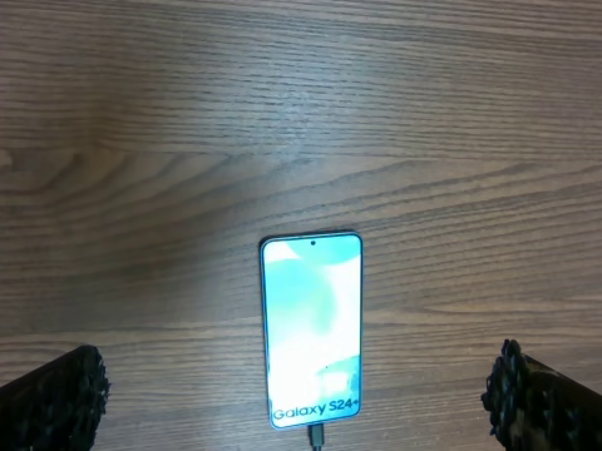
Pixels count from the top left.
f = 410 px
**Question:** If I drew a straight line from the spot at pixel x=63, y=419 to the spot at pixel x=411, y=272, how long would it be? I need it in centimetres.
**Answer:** 27.7 cm

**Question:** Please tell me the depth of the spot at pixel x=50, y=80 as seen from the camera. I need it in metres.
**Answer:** 0.243 m

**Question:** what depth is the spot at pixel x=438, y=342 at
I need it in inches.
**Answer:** 13.6 in

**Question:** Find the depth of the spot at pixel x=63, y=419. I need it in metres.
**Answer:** 0.082 m

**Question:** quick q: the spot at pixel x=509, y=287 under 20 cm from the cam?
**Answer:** no

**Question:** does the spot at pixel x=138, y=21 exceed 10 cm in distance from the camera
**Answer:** yes

